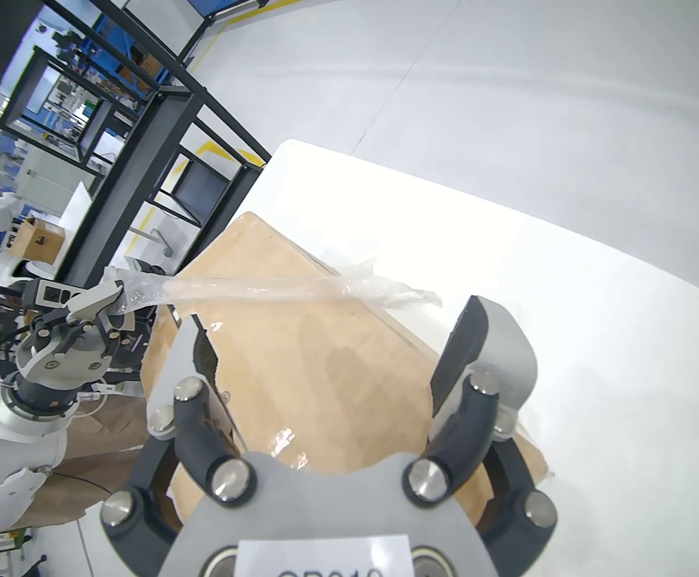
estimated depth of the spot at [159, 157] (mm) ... 535
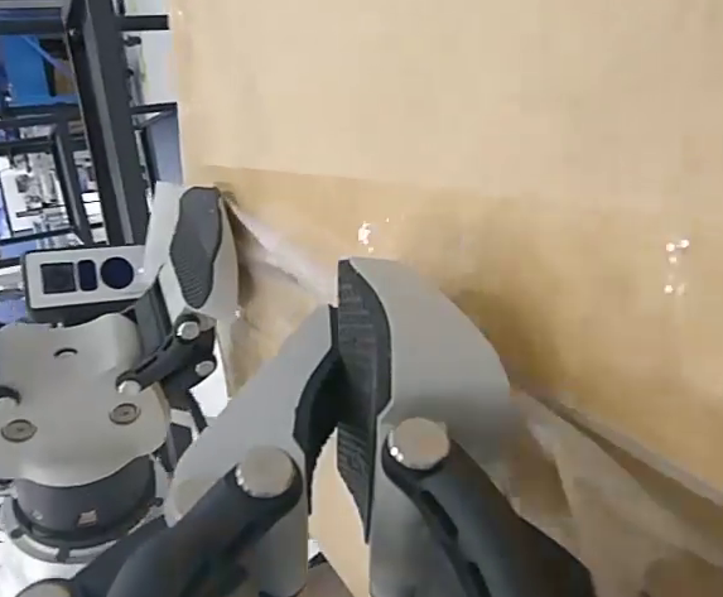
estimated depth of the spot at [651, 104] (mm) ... 80
